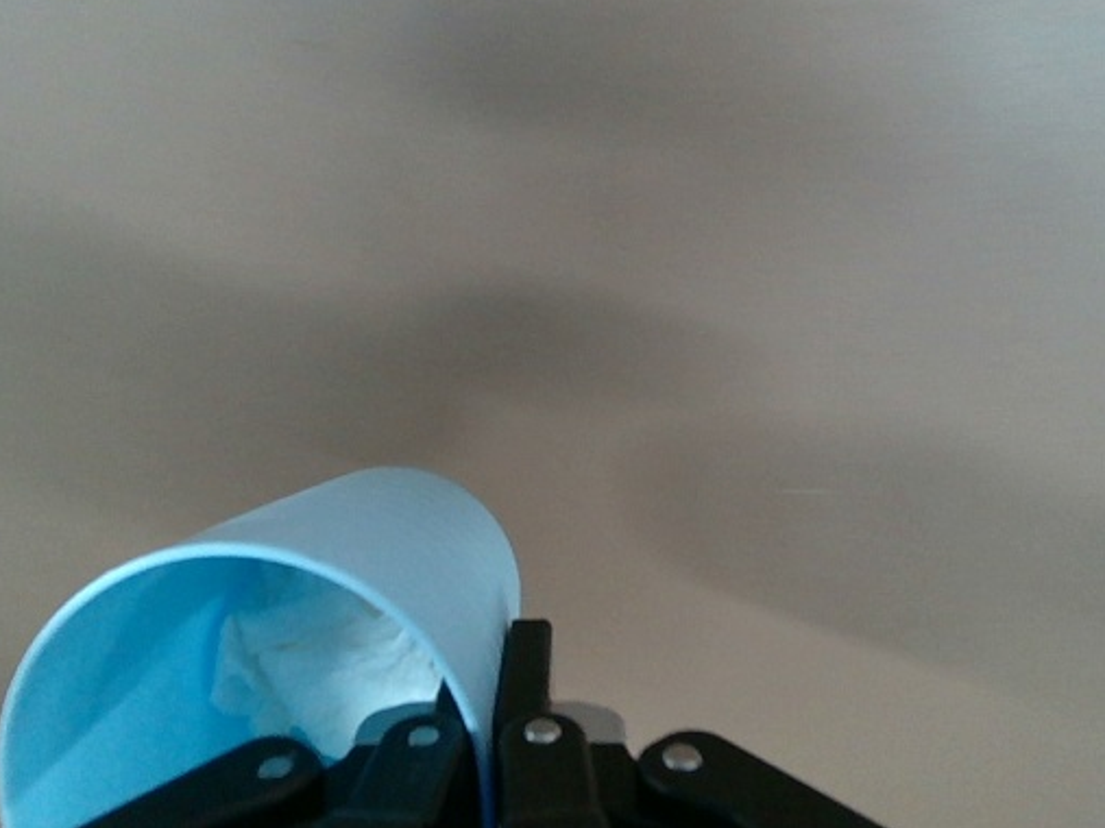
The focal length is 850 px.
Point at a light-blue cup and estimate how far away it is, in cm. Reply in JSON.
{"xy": [321, 611], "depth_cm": 19.1}
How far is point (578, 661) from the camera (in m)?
0.314
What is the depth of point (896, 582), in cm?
26.3
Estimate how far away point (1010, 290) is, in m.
0.223
